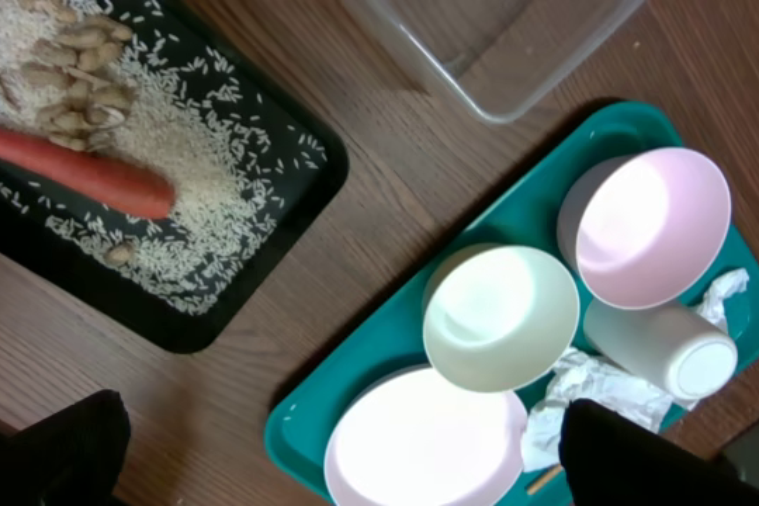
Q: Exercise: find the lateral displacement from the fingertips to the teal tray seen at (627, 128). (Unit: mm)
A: Right 213 mm.
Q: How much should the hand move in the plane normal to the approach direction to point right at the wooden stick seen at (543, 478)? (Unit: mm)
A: Right 196 mm; down 328 mm.
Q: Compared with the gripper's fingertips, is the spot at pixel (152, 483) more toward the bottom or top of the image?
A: Bottom.
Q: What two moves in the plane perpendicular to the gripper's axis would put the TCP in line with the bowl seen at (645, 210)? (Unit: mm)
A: Right 237 mm; down 54 mm.
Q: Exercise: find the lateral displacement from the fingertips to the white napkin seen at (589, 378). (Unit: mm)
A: Right 203 mm.
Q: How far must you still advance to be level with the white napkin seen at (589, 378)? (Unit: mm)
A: 225 mm.
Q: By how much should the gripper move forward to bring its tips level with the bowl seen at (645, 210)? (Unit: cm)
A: 26.8 cm.
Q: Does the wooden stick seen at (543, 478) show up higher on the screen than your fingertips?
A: No.
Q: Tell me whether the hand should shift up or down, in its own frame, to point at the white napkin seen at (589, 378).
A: Down.
